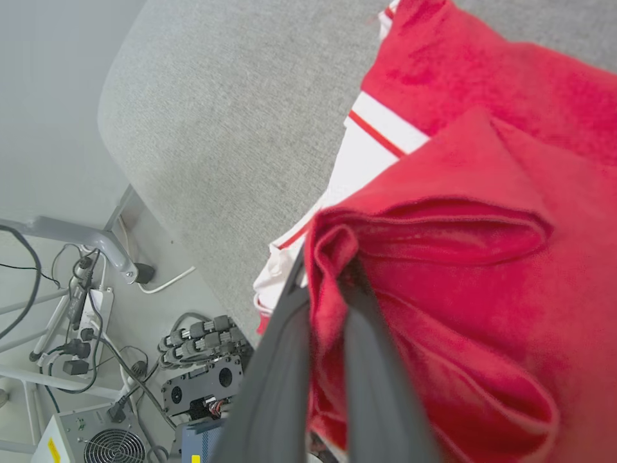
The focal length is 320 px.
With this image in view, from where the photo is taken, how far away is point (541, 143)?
0.372ft

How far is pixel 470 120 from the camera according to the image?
117 millimetres

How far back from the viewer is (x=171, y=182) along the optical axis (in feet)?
0.864

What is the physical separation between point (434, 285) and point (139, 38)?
0.413 m

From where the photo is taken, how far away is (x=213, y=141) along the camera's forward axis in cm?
23.5

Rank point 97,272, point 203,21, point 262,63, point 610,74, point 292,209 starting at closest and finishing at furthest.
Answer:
point 610,74
point 292,209
point 262,63
point 203,21
point 97,272

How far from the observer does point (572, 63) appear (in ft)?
0.361

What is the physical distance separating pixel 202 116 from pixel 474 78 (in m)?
0.199

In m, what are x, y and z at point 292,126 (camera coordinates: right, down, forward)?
(-0.010, -0.064, 0.192)

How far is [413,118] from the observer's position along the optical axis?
5.23 inches

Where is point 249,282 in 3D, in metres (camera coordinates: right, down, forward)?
(-0.037, 0.032, 0.197)

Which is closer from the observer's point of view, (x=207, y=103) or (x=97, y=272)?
(x=207, y=103)

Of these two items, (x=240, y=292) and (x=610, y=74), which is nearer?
(x=610, y=74)

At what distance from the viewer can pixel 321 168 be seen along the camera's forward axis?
17.6cm

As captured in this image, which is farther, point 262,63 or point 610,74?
point 262,63

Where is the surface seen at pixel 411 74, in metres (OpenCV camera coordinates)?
(0.046, -0.070, 0.136)

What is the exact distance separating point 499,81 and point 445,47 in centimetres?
2.8

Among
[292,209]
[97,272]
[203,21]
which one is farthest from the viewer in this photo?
[97,272]

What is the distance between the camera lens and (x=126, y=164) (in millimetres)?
314

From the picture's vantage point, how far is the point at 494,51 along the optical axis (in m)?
0.119

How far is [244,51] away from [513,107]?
0.193 meters

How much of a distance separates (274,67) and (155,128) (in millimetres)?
142
